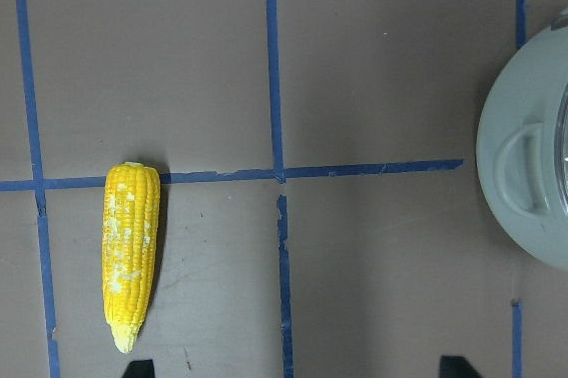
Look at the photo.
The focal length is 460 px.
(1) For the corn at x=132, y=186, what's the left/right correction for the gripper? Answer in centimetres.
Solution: left by 12.5
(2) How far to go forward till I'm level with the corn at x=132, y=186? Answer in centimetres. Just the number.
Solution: 25.9
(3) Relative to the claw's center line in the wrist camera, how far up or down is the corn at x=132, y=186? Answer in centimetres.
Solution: up by 4.3
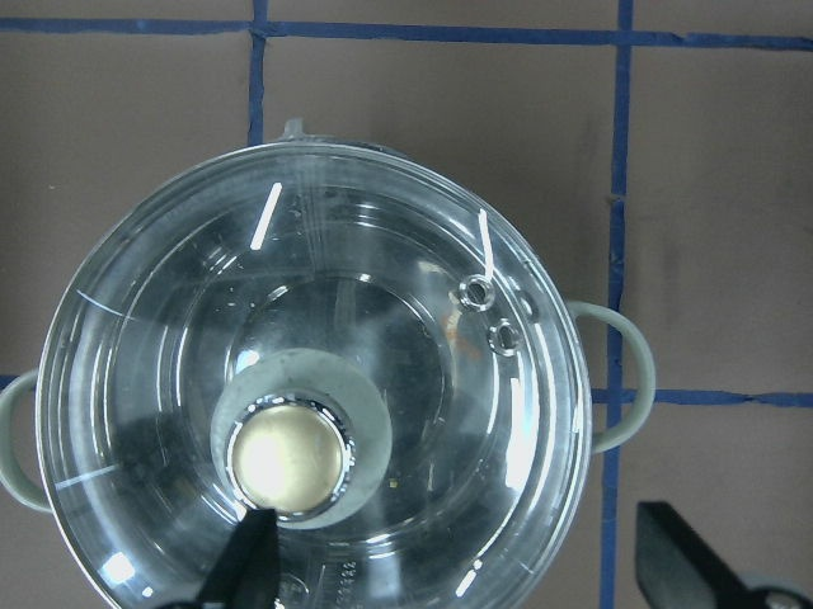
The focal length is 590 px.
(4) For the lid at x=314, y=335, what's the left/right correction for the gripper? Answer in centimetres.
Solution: left by 6.9
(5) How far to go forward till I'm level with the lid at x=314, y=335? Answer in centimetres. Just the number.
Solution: 19.7
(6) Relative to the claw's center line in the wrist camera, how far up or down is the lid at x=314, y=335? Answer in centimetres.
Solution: up by 1.7
